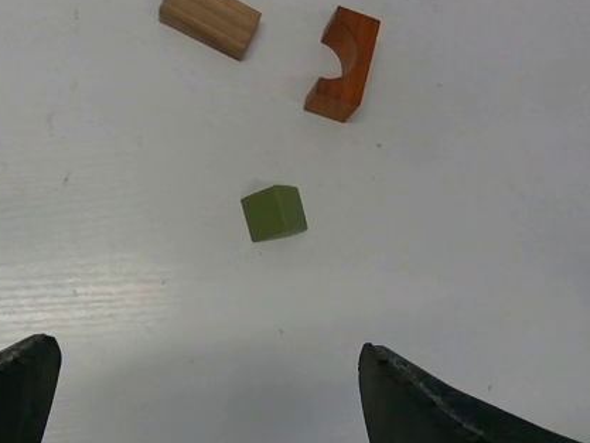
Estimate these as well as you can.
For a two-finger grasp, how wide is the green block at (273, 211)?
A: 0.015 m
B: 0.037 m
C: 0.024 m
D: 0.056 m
B
